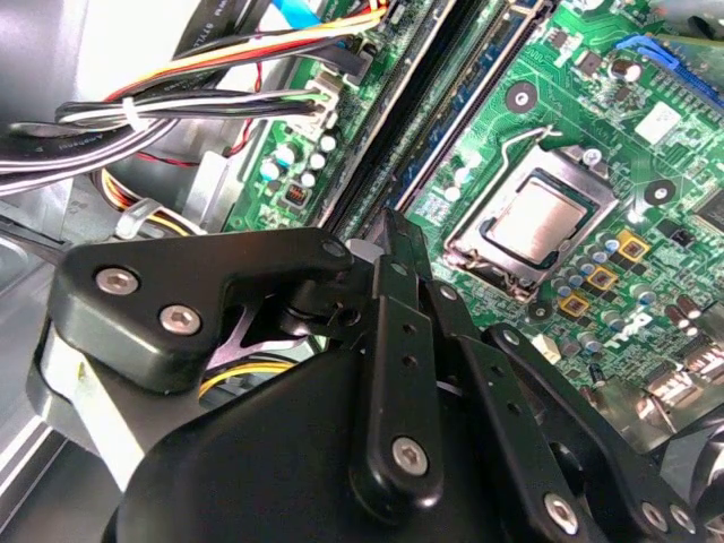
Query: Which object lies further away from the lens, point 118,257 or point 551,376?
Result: point 551,376
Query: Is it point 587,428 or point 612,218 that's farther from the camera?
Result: point 612,218
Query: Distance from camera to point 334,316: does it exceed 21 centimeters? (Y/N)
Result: N
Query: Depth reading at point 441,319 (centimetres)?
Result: 11.7 centimeters
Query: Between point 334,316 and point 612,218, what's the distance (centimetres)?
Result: 14.5 centimeters
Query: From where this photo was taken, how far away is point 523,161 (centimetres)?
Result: 18.1 centimeters
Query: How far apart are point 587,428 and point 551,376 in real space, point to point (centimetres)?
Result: 1.6 centimeters
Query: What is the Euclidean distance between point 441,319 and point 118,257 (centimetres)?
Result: 7.6 centimeters
